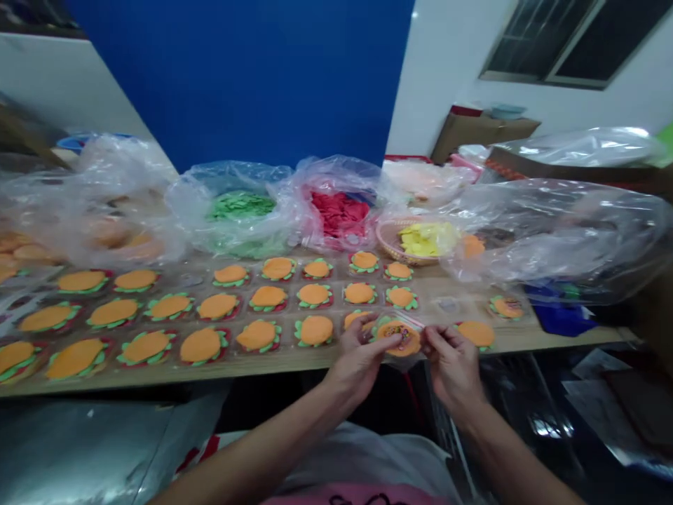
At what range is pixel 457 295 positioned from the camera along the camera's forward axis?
37.2cm

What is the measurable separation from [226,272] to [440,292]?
368mm

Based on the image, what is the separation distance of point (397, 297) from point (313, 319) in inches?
5.46

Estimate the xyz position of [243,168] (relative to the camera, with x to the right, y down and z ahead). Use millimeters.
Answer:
(-161, -196, 403)

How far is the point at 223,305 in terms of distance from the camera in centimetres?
35.4

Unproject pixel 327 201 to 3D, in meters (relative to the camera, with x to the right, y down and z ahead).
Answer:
(-0.017, -0.142, 0.467)

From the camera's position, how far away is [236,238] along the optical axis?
0.381 meters

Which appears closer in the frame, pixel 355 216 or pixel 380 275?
pixel 380 275

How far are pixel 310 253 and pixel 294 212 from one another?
10.1 centimetres

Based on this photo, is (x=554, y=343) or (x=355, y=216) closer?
(x=554, y=343)

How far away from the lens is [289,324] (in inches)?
13.32

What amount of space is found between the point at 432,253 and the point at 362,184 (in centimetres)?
21.9

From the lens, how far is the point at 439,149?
756mm

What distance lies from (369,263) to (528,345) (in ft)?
0.921

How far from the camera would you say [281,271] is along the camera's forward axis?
380 mm

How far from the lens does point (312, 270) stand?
384 millimetres

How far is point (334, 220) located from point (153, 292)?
33.2cm

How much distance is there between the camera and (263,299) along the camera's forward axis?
35.8 cm

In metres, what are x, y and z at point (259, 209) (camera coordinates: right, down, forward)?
(-0.130, -0.099, 0.394)

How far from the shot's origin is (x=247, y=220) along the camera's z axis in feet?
1.275
